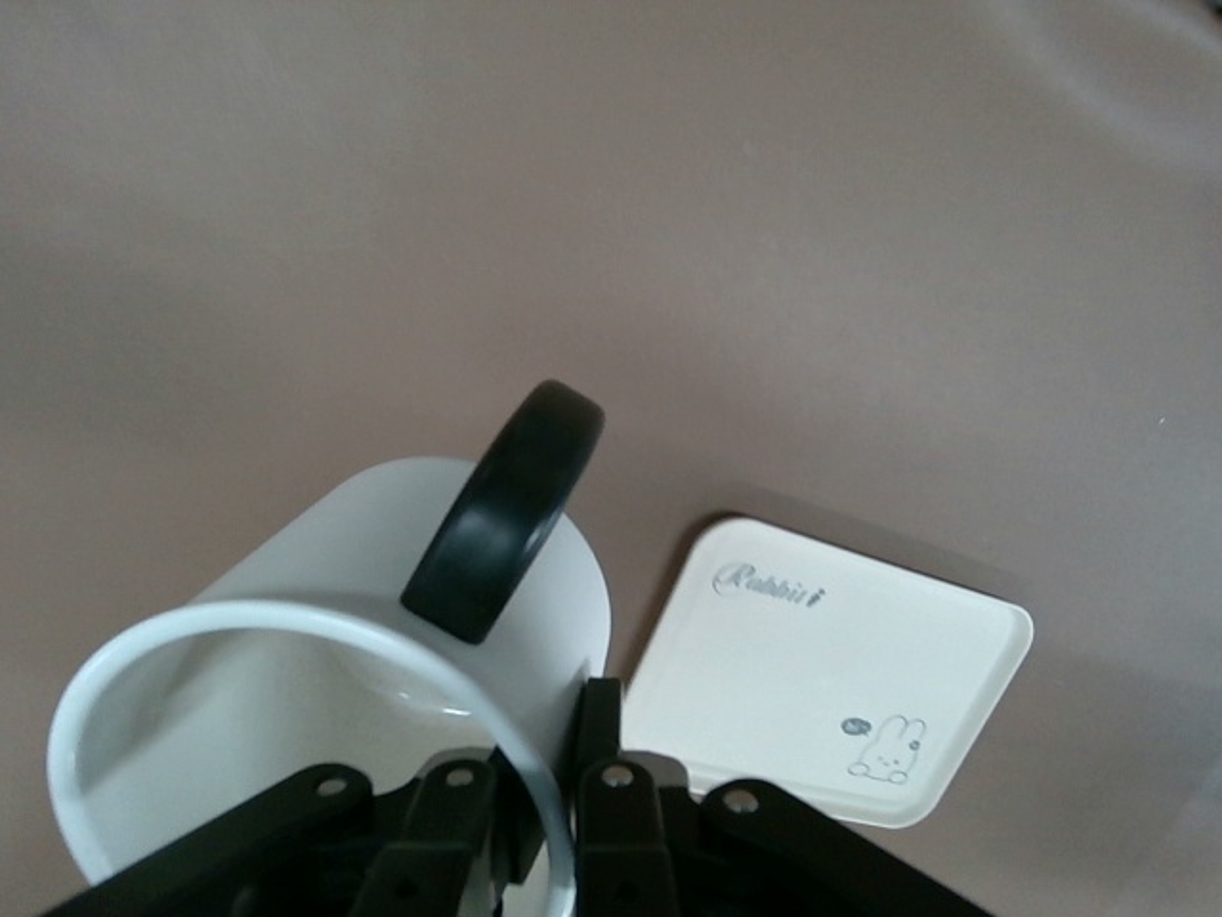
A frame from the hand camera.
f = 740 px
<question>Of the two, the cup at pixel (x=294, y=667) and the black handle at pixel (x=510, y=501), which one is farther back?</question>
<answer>I'd go with the cup.</answer>
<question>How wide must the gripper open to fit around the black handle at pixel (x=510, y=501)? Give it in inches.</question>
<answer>About 0.6 inches.</answer>
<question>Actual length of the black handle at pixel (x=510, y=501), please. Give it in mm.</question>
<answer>44 millimetres or so.</answer>
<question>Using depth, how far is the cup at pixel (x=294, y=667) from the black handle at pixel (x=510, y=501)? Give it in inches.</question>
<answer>Just about 4.5 inches.</answer>
